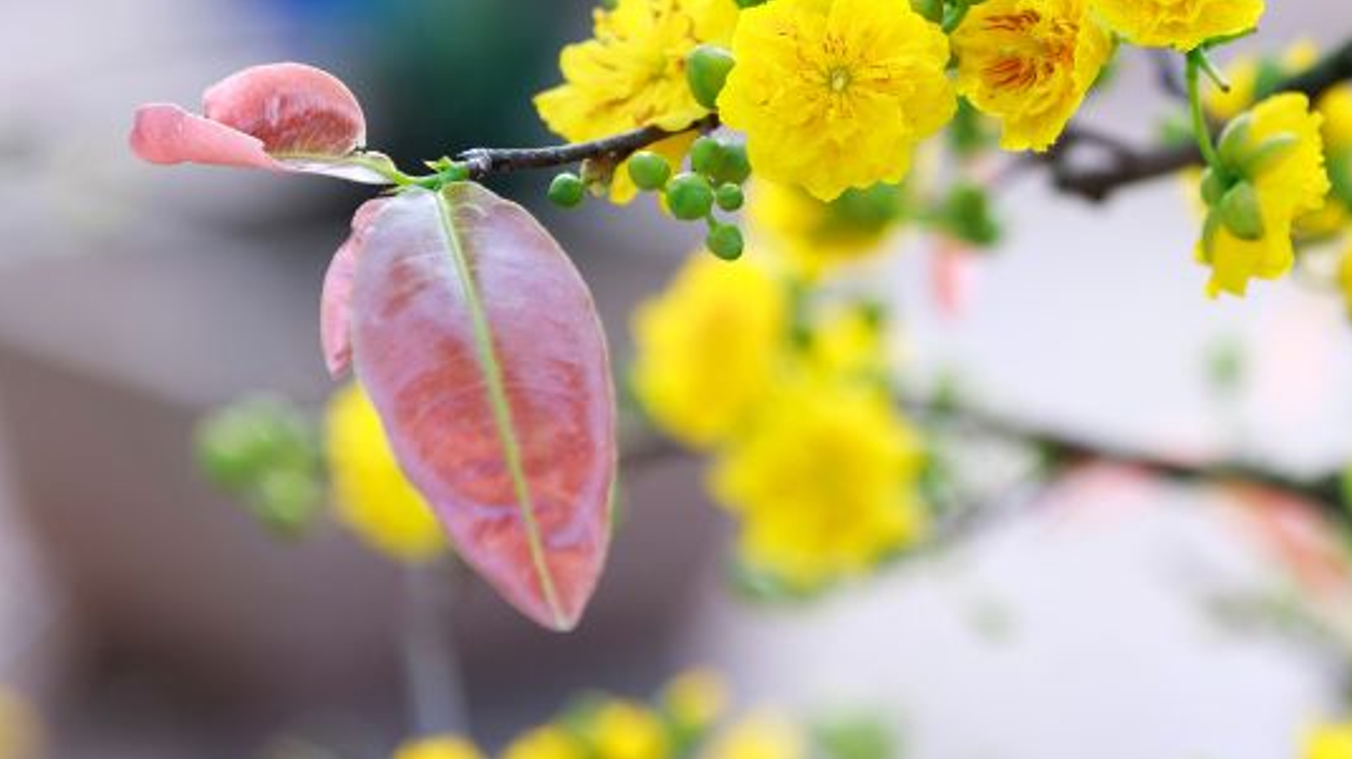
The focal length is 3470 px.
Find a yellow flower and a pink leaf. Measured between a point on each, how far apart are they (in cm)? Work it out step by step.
Yellow flower: pixel (639, 64), depth ≈ 43.9 cm
Pink leaf: pixel (490, 389), depth ≈ 42.2 cm
Offset in the image plane ≈ 4.3 cm
Depth offset = 43.9 - 42.2 = 1.7 cm
Distance = √(offset in the image plane² + depth offset²) = √(4.3² + 1.7²) = 4.6 cm
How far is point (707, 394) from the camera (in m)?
0.65
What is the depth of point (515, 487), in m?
0.42
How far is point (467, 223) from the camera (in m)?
0.43
